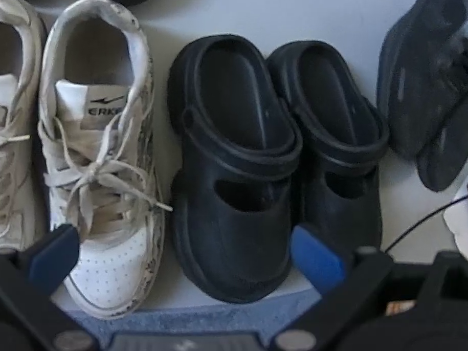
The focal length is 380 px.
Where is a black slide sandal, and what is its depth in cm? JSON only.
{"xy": [243, 101], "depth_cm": 35.5}
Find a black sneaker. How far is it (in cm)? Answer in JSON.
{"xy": [439, 52], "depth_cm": 32.1}
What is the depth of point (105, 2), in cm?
27.2
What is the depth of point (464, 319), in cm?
5.7
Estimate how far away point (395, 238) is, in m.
0.446
